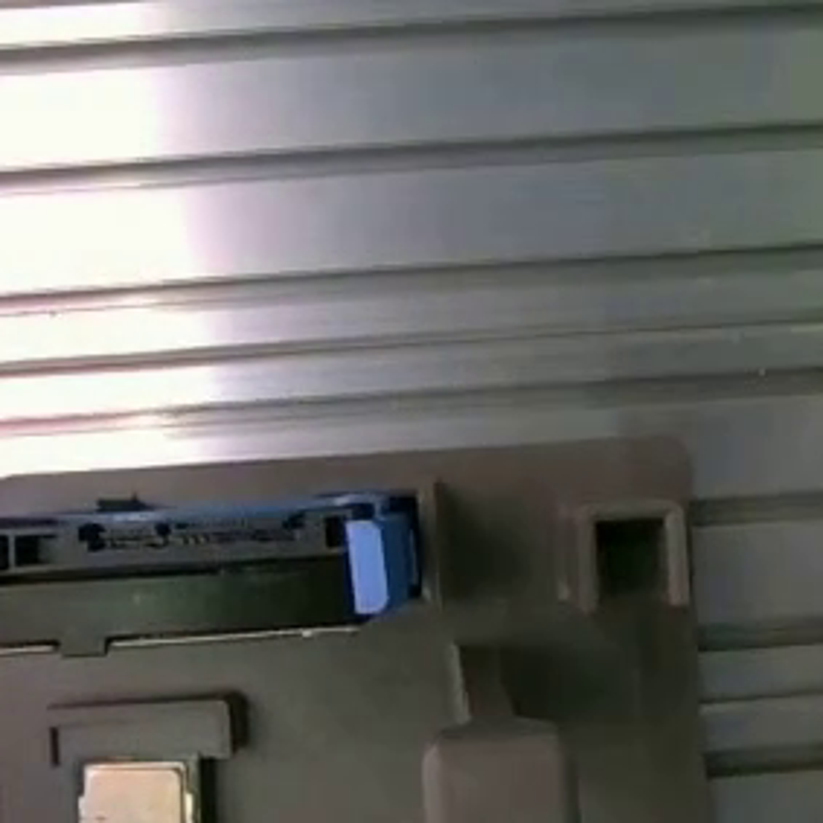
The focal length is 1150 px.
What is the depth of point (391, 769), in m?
0.351
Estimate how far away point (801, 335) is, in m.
0.367
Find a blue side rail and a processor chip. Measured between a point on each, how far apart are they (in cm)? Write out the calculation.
Blue side rail: pixel (332, 559), depth ~ 20.6 cm
Processor chip: pixel (138, 801), depth ~ 33.6 cm
Difference in the image plane ~ 11.0 cm
Depth difference = 33.6 - 20.6 = 13.0 cm
Straight-line distance = sqrt(difference in the image plane**2 + depth difference**2) = sqrt(11.0**2 + 13.0**2) = 17.0 cm
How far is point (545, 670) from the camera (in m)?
0.354
